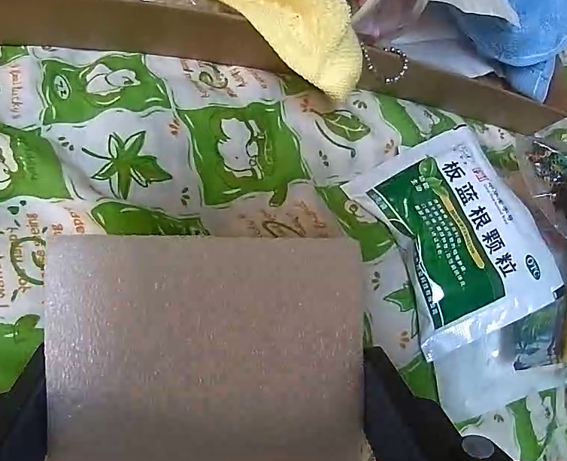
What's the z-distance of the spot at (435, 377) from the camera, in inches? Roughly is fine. about 7 inches
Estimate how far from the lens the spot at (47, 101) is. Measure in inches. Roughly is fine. about 6 inches
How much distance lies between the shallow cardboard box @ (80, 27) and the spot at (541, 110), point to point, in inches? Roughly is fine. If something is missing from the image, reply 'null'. about 9 inches
